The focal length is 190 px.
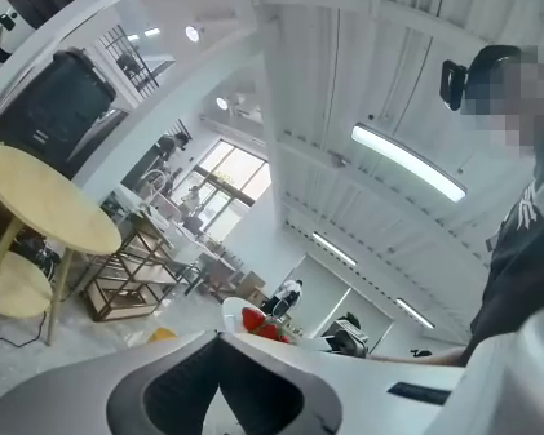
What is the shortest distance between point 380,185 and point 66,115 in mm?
3371

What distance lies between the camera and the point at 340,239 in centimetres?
391.3

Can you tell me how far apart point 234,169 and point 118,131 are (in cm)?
296.0

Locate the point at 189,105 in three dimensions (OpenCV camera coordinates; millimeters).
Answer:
(-600, -898, 1325)

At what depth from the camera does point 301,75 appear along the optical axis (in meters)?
1.979

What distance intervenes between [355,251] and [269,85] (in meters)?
3.221

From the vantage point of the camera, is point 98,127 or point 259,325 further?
point 98,127

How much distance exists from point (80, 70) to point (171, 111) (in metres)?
0.702

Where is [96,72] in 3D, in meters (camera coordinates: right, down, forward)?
(-1.090, -1.028, 0.805)

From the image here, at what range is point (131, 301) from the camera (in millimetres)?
1160

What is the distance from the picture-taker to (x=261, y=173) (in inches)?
157.02

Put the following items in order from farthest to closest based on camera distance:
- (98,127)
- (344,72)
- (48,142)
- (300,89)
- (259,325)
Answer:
1. (300,89)
2. (344,72)
3. (98,127)
4. (48,142)
5. (259,325)

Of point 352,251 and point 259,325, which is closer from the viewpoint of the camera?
point 259,325

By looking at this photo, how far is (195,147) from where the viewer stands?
12.384 feet

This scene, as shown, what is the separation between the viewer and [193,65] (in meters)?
1.276

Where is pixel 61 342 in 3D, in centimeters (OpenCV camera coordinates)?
(-103.9, 65.7, 50.9)

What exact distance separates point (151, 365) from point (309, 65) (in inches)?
97.36

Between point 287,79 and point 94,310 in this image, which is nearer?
point 94,310

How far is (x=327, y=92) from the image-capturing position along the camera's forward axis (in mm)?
2002

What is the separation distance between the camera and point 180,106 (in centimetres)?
126.2

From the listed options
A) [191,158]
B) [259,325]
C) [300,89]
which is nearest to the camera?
[259,325]

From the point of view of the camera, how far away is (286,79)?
83.68 inches

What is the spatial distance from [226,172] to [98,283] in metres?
3.323
